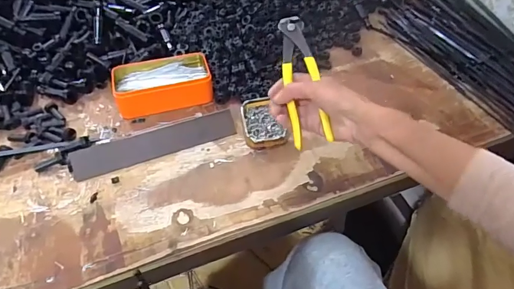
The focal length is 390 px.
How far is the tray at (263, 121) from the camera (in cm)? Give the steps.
Opposite edges: (257, 98), (268, 148)
True span parallel to the image plane: about 7.5 cm
Span in pixels = sqrt((268 - 257)^2 + (148 - 98)^2) = 51 px
Distance from the camera = focal length * true span / span in pixels = 390 * 7.5 / 51 = 57.4 cm
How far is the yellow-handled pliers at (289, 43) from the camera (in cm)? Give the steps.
Opposite edges: (298, 16), (326, 139)
True span parallel to the image plane: about 15.4 cm
Span in pixels = sqrt((326 - 298)^2 + (139 - 16)^2) = 126 px
Distance from the camera = focal length * true span / span in pixels = 390 * 15.4 / 126 = 47.7 cm
